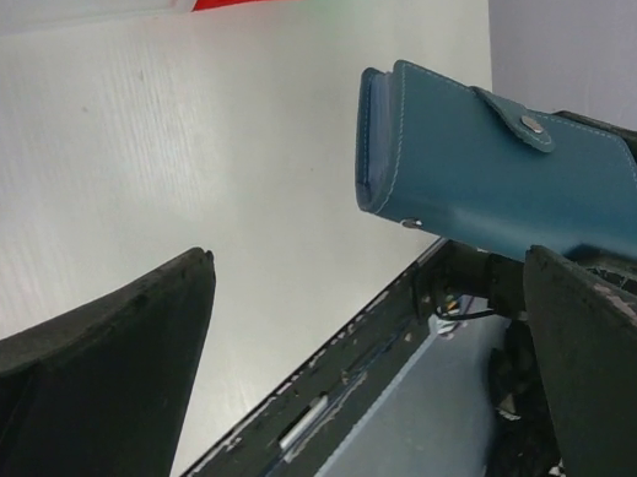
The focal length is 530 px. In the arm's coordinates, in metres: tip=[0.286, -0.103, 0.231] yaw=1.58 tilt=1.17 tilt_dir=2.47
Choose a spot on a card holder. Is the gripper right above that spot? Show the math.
Card holder: pixel (485, 171)
Going straight down, the gripper lands at: (9, 200)
Error right in the image ≈ 0.050 m
Error up in the image ≈ 0.021 m
Image right, in the arm's axes = (cos(yaw), sin(yaw)) = (cos(1.58), sin(1.58)) = (-0.009, 1.000)
Image up, in the arm's axes = (-sin(yaw), cos(yaw)) = (-1.000, -0.009)
Move = error right × image right + error up × image up = 0.050 × (-0.009, 1.000) + 0.021 × (-1.000, -0.009) = (-0.021, 0.050) m
New position = tip + move = (0.286, -0.103) + (-0.021, 0.050) = (0.265, -0.053) m
Distance to move = √((-0.021)² + 0.050²) = 0.054 m
Lined up (within 0.02 m)? 0.054 ≥ 0.02, so no
